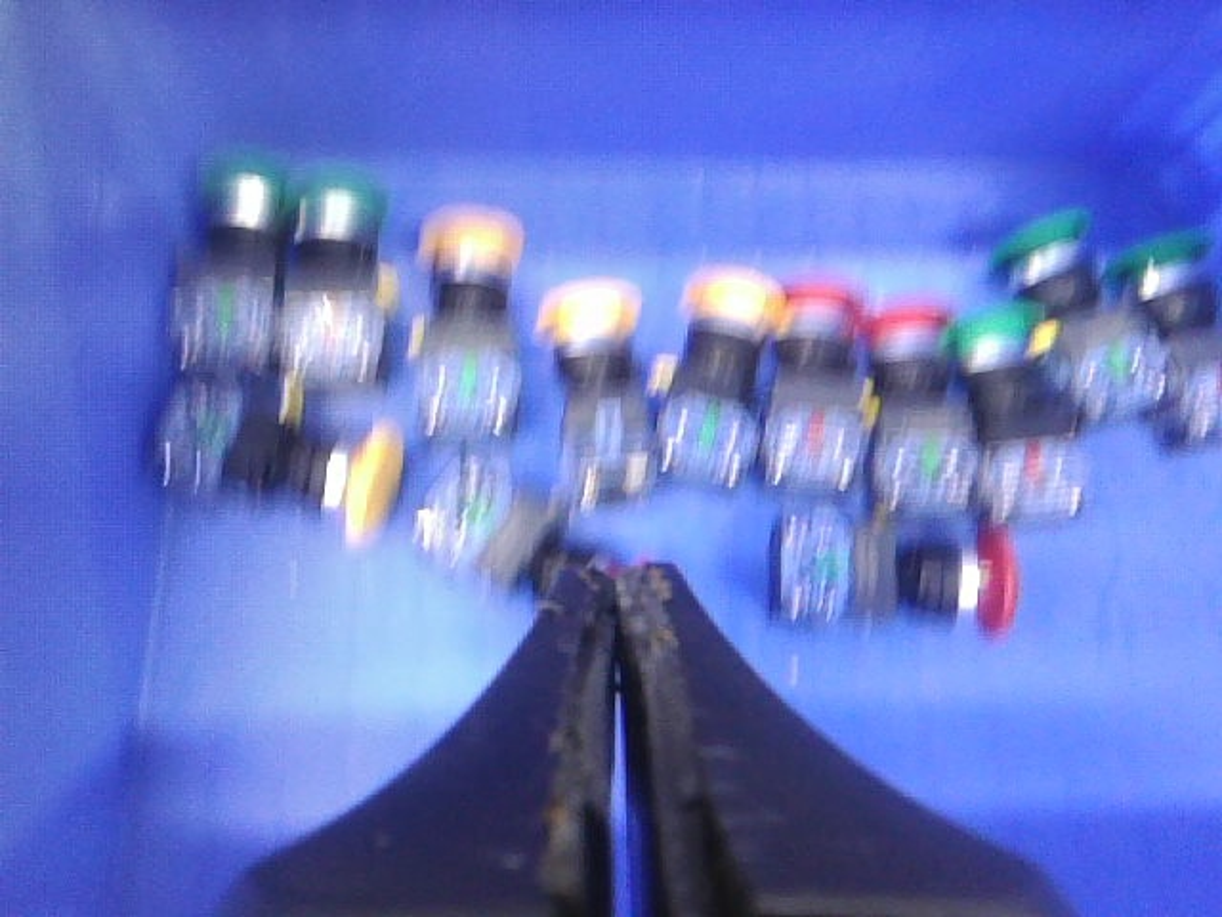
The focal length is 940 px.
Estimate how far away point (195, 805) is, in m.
0.302
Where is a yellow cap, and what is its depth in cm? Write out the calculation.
Position in the image: (583, 310)
Edge pixels: (539, 316), (638, 306)
Size in pixels = sqrt((638 - 539)**2 + (316 - 306)**2) = 100 px
True size ~ 3.6 cm
Depth = focal length * true size / size in pixels = 940 * 3.6 / 100 = 33.8 cm
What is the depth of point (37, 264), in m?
0.251
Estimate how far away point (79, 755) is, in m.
0.271
